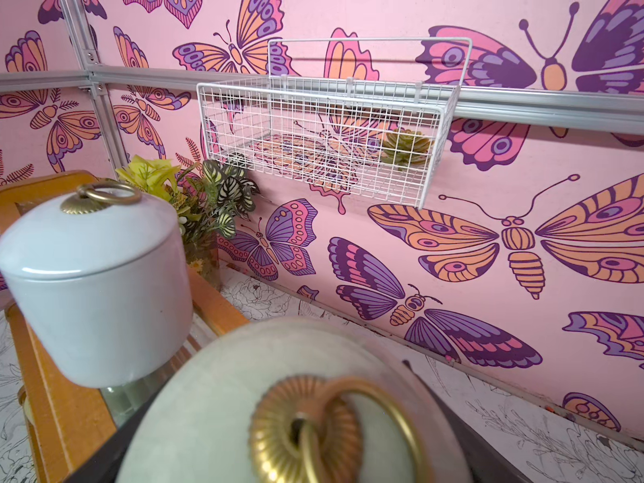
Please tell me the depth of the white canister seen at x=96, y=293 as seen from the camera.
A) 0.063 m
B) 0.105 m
B
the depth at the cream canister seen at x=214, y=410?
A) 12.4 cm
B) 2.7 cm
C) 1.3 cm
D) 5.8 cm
D
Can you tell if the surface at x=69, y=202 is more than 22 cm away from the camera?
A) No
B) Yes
A
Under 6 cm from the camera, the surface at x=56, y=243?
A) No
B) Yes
A
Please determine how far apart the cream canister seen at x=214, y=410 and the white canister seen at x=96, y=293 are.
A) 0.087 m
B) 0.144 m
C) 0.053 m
A
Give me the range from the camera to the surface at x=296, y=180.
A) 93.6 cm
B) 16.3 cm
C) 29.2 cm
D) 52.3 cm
D
